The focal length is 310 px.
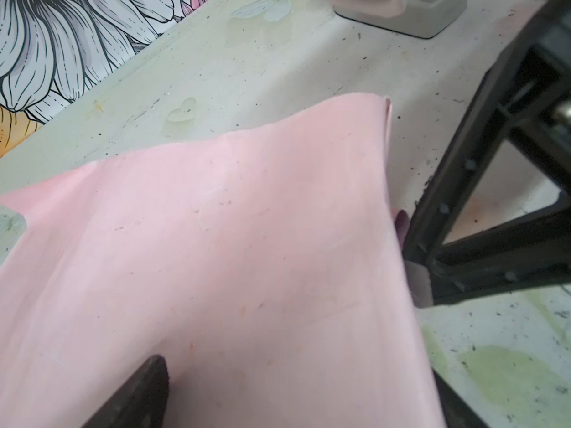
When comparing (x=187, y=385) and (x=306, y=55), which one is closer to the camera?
(x=187, y=385)

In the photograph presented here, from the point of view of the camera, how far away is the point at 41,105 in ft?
1.331

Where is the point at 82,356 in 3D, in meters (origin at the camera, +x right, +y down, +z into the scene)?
(-0.073, 0.048, 0.113)

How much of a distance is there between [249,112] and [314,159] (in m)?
0.176

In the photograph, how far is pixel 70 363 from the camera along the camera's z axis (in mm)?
113

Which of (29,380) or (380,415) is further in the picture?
(29,380)

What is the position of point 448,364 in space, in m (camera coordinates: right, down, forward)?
(0.075, 0.064, 0.144)

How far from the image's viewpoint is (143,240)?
0.133 metres

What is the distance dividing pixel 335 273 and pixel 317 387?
28mm

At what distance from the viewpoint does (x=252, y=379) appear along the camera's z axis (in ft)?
0.294

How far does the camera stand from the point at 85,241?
14.4cm

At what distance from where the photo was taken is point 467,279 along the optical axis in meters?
0.104

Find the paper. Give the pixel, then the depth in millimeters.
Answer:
(237, 243), 115 millimeters

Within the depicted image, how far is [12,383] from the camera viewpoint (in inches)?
4.65

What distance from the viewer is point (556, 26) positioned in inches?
2.69

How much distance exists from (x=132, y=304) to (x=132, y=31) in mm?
438

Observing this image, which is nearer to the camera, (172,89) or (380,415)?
(380,415)

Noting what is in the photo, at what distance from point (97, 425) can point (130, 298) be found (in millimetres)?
56
